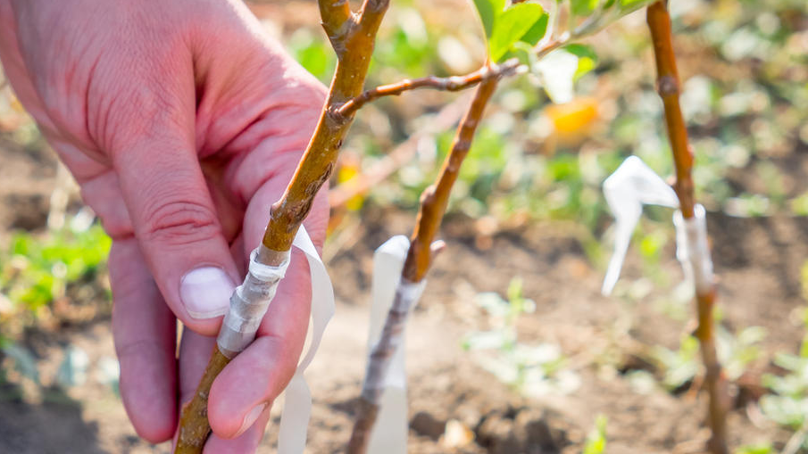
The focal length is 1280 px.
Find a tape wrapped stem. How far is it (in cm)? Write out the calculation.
Location: (389, 340)
Edges: (365, 400), (412, 282)
Size in pixels = sqrt((412 - 365)**2 + (400 - 282)**2) = 127 px
Physical size ~ 4.1 cm
Distance = focal length * physical size / size in pixels = 1280 * 4.1 / 127 = 41.3 cm
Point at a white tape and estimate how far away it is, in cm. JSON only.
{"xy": [297, 382], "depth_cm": 38.2}
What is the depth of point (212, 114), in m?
0.437
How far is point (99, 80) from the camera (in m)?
0.424
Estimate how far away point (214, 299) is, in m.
0.379
